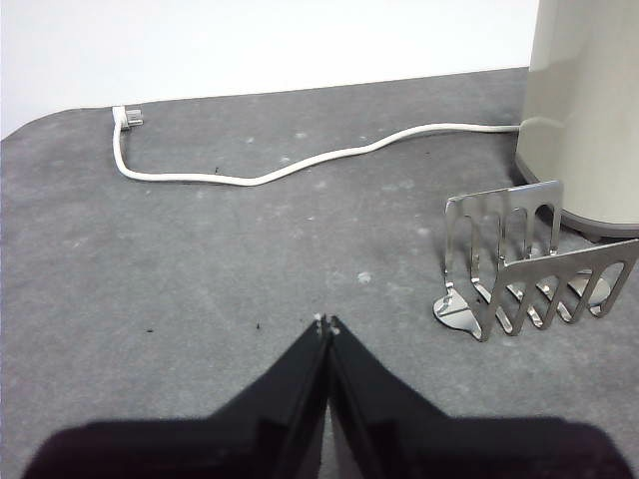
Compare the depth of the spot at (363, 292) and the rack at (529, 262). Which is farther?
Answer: The spot at (363, 292)
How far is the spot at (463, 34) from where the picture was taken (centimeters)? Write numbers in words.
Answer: Seventy-one centimetres
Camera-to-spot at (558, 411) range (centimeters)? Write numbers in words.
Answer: Twenty-three centimetres
